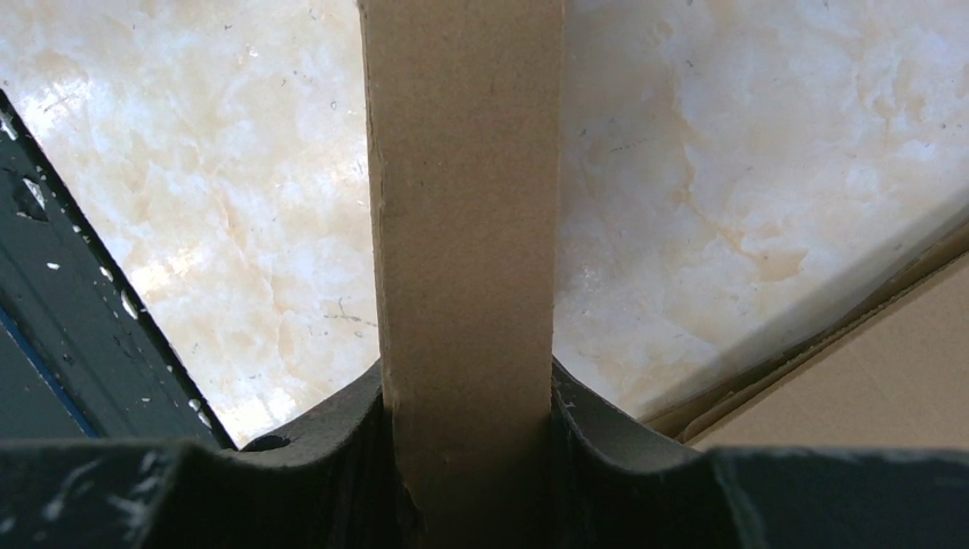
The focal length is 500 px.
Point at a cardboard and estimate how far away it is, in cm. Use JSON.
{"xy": [462, 57], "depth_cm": 7.0}
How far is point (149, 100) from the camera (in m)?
0.212
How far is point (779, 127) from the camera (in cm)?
19.4
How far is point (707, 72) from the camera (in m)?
0.190
